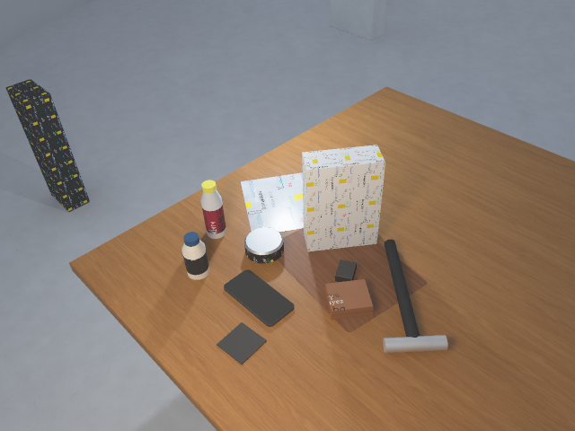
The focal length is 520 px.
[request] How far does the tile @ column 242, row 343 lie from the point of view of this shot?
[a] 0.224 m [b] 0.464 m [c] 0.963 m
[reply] c
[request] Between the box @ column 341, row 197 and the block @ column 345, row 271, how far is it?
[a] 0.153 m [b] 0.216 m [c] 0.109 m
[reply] a
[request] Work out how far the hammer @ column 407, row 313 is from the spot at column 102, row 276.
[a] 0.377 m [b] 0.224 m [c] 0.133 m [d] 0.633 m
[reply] d
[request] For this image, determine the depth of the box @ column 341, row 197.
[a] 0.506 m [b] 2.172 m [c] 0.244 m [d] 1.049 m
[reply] d
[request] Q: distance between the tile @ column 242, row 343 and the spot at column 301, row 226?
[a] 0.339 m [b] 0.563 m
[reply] a
